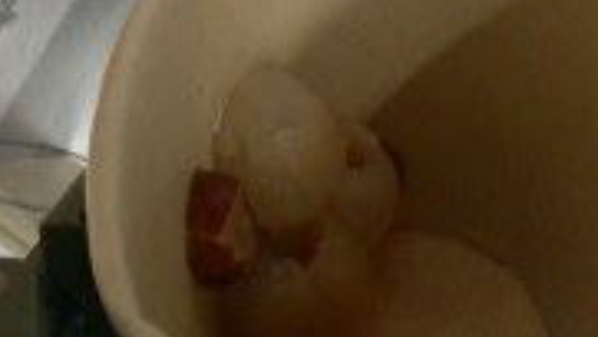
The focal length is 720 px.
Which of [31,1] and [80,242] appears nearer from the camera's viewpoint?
[80,242]

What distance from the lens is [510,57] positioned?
120 millimetres

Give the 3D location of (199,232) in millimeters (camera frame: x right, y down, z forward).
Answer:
(-13, 8, 96)

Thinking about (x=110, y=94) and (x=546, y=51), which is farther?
(x=546, y=51)

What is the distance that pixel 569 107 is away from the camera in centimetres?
11.5

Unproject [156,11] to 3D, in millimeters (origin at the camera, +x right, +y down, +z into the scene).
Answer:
(-16, -18, 81)

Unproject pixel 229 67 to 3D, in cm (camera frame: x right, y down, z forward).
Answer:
(-1.0, -1.5, 10.4)

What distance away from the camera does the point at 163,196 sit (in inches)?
3.46

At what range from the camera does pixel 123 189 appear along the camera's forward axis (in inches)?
2.95

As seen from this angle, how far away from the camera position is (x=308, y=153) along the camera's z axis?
0.111 meters

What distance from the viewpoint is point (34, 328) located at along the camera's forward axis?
65 mm

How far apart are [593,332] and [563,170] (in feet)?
0.091

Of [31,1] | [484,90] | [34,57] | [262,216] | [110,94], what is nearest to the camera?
[110,94]

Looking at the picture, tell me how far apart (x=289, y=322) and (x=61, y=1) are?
65.20 inches

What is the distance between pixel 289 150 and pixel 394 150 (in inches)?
1.84

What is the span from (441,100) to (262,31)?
0.045m

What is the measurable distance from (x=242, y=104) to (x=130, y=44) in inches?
1.26

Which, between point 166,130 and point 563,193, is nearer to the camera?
point 166,130

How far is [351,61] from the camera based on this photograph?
0.128 m

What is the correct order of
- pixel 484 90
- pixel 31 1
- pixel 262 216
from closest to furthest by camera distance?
1. pixel 262 216
2. pixel 484 90
3. pixel 31 1

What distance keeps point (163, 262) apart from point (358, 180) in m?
0.053

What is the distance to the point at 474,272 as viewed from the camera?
15.1 centimetres

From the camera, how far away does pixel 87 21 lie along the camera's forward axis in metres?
1.771
